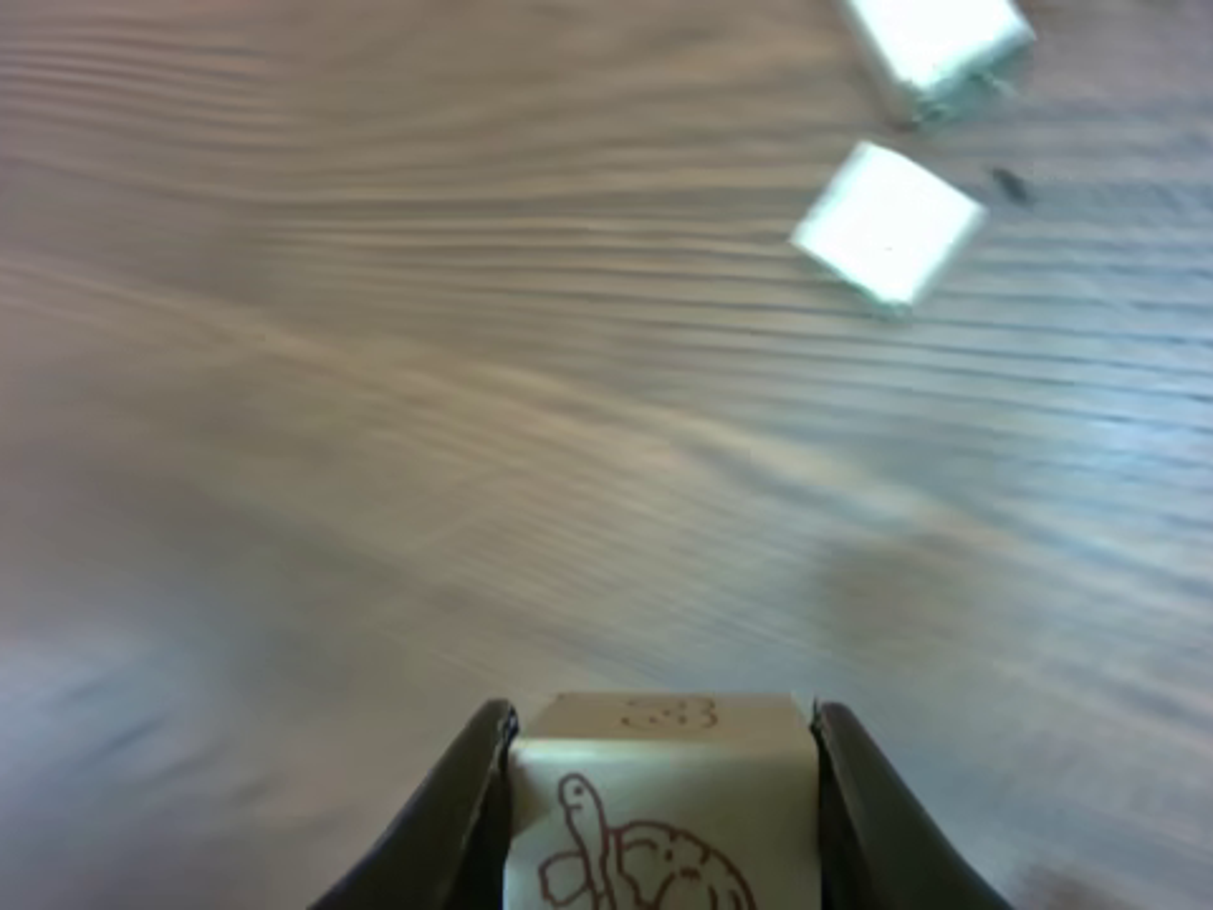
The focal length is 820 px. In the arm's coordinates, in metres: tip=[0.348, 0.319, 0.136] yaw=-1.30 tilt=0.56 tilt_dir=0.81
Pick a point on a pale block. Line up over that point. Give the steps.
Pale block: at (660, 779)
Spot straight below the gripper: (660, 752)
Gap right in the picture ≈ 0.004 m
Gap up in the picture ≈ 0.001 m
Picture right, in the arm's axes = (cos(yaw), sin(yaw)) = (cos(-1.30), sin(-1.30)) = (0.267, -0.964)
Picture up, in the arm's axes = (-sin(yaw), cos(yaw)) = (0.964, 0.267)
Move = gap right × picture right + gap up × picture up = 0.004 × (0.267, -0.964) + 0.001 × (0.964, 0.267) = (0.002, -0.004) m
New position = tip + move = (0.348, 0.319) + (0.002, -0.004) = (0.350, 0.315) m
Distance to move = √(0.002² + (-0.004)²) = 0.004 m
Already lined up (within 0.02 m)? 0.004 < 0.02, so yes
